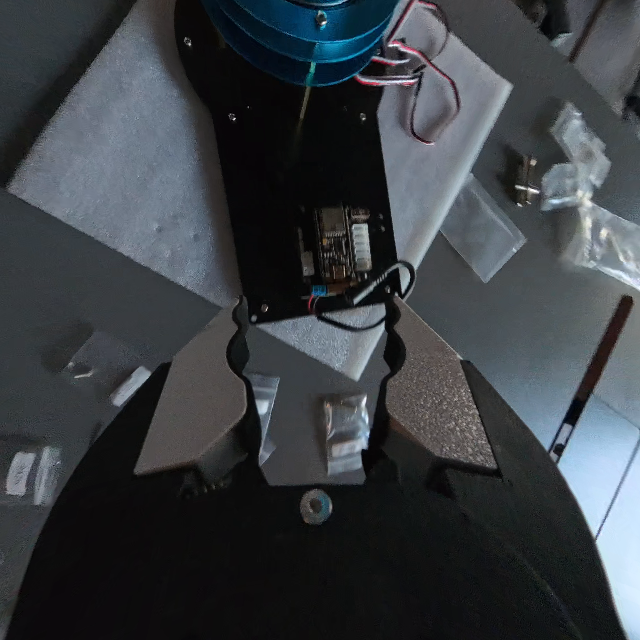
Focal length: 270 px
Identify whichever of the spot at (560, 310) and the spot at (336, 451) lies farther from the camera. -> the spot at (560, 310)
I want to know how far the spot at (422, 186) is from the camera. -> 23.7 centimeters
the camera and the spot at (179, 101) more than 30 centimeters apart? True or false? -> false
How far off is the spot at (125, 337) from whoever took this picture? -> 19.4 centimeters
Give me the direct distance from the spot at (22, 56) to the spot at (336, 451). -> 35.8 centimeters
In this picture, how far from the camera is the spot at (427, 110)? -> 23.8 centimeters
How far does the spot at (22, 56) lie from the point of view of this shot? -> 17.8 centimeters
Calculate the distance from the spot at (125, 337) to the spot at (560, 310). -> 40.0 centimeters
